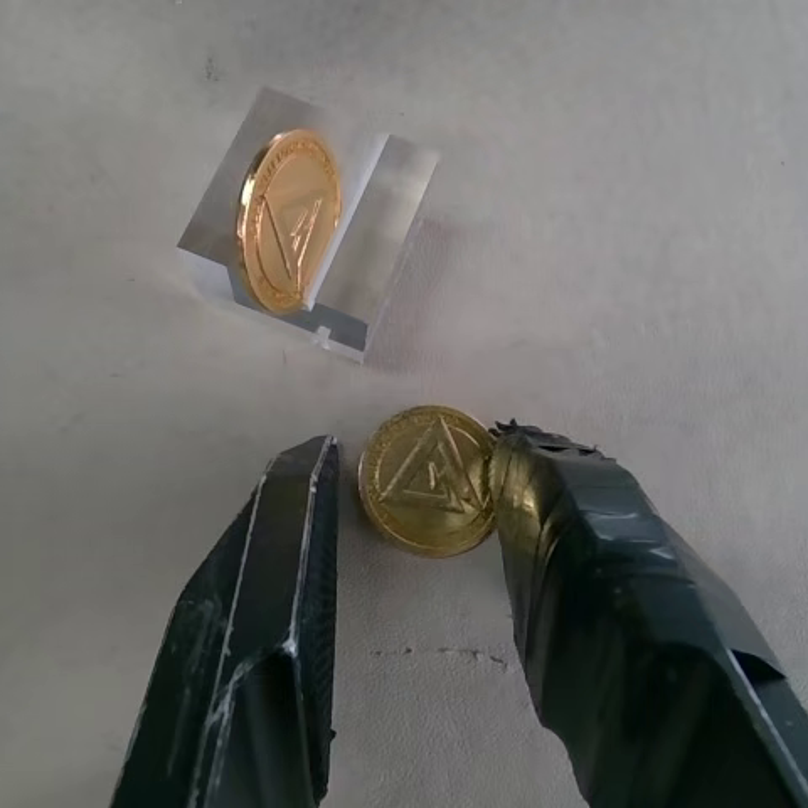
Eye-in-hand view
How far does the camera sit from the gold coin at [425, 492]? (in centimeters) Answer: The depth is 9.7 centimeters.
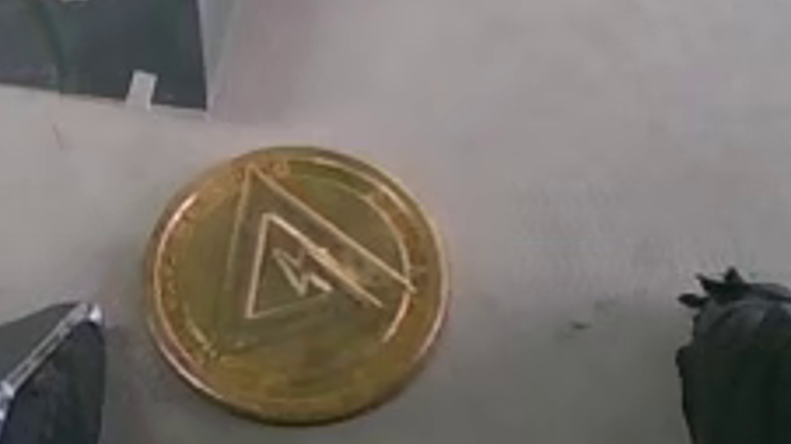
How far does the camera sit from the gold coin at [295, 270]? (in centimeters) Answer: The depth is 10.5 centimeters.
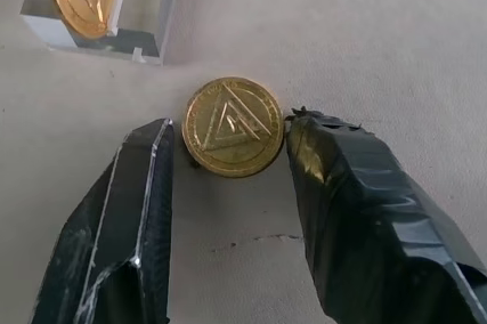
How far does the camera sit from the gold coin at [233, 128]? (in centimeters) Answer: The depth is 9.7 centimeters.
